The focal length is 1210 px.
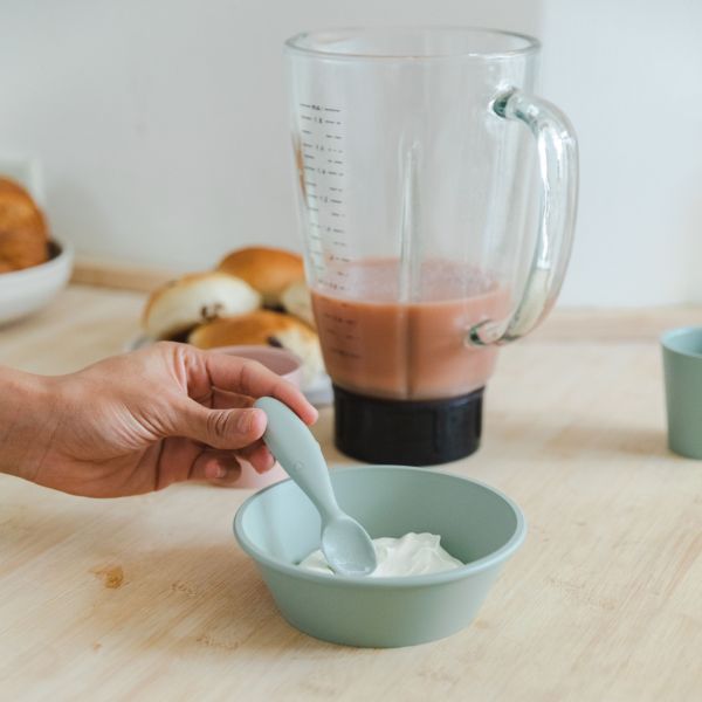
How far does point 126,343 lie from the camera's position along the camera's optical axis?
1153mm

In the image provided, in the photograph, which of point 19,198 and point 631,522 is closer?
point 631,522

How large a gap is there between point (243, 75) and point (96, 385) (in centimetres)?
61

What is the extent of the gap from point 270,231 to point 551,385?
1.31ft

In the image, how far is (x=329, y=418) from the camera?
1040mm

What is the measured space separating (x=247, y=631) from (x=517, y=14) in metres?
0.68

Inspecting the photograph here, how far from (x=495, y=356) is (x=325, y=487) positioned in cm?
25

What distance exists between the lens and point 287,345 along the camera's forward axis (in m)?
1.04

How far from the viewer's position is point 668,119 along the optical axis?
3.75ft

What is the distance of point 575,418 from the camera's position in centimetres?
103

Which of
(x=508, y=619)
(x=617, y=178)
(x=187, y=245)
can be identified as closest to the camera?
(x=508, y=619)

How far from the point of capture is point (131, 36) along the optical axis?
53.6 inches

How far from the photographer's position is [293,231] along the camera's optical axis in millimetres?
1325

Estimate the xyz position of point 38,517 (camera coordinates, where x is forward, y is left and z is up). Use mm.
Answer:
(857, 222, -118)

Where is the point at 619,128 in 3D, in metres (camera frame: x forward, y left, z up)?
(1.15, -0.26, 0.21)

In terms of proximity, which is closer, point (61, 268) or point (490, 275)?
point (490, 275)

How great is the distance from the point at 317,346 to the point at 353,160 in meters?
0.22

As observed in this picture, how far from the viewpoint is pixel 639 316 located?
1203 mm

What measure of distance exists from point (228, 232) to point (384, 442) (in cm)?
52

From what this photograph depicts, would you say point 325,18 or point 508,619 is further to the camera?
point 325,18

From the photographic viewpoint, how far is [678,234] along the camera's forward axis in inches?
46.8

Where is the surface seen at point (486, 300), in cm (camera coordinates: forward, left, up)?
(90, -10, 4)

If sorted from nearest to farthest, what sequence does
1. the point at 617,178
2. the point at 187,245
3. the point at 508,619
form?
the point at 508,619, the point at 617,178, the point at 187,245
